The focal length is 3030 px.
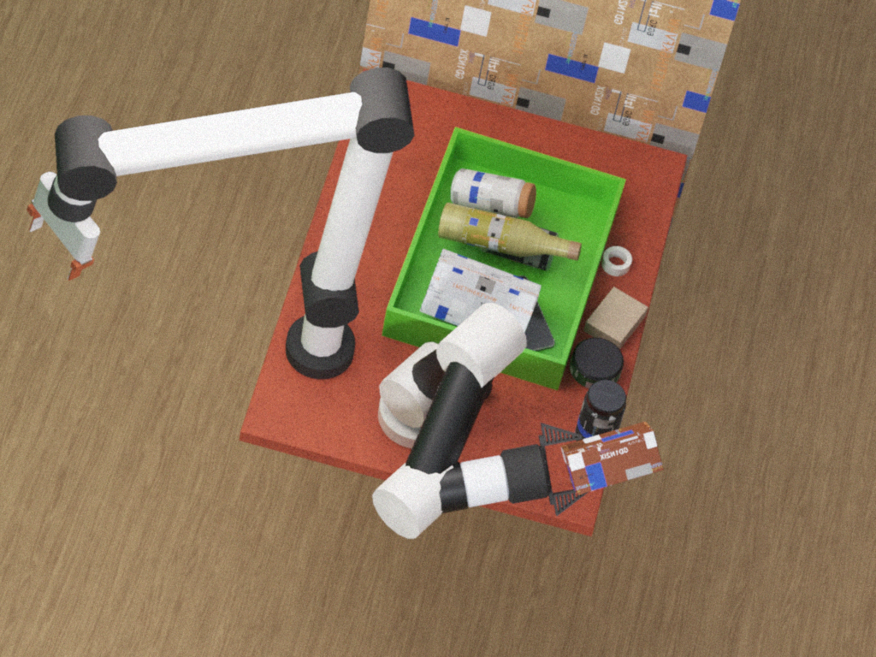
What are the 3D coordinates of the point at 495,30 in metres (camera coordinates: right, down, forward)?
(0.098, -0.504, 5.124)

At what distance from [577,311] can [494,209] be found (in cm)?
23.2

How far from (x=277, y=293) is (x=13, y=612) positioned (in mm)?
890

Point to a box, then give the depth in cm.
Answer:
(612, 458), 454.0 cm

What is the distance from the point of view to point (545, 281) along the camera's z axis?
503.1 centimetres

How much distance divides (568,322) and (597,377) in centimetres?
13.6

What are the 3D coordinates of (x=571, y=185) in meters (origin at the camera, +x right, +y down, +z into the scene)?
(0.225, -0.242, 5.121)

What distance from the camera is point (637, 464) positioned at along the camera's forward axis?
178.94 inches

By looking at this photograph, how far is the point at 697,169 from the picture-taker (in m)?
6.37

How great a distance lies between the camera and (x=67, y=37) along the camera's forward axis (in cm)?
636.8

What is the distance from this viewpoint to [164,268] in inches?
238.70

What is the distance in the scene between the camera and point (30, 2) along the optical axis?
640.8cm

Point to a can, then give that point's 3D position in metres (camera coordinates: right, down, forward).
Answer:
[595,362], at (0.256, 0.055, 4.911)

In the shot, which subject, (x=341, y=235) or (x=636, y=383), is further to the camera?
(x=636, y=383)

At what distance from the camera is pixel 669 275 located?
20.350ft

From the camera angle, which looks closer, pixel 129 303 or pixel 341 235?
pixel 341 235

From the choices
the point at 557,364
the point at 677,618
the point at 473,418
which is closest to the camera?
the point at 473,418

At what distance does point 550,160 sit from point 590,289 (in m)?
0.24

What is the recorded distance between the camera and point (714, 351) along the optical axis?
6.11m
